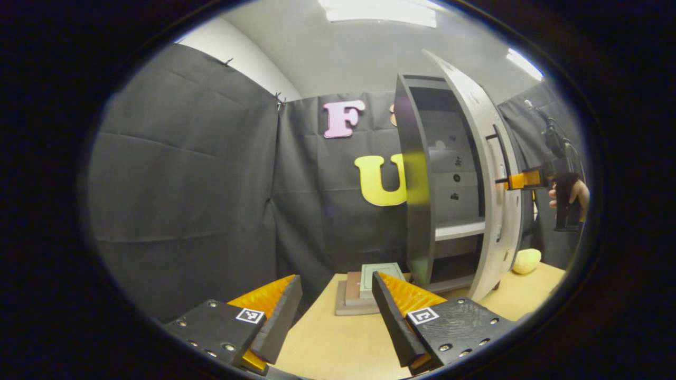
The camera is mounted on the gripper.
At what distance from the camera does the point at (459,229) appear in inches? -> 18.0 inches
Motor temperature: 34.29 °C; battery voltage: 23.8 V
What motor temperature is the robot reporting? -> The motor temperature is 34.29 °C.
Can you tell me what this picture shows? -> A fisheye view over a wooden table shows a gripper with orange-lined jaws facing a grey cabinet with its door open, with black cloth and large letters behind it.
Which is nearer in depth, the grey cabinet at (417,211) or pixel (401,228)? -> The grey cabinet at (417,211)
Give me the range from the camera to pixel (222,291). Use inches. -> 19.9 inches
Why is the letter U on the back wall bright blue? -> The letter U is actually yellow, not blue.
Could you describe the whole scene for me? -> Two black and orange gripper jaws reach over a light wooden table, where a tall grey cabinet stands with its door open beside a small stack of flat, book-like items. Black cloth covers the walls behind, with a pink F and a yellow U hanging on it. On the right, a hand is holding a dark device with an orange tip near the door handle, and a pale yellow rounded object sits on the table.
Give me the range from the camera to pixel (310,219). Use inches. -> 39.1 inches
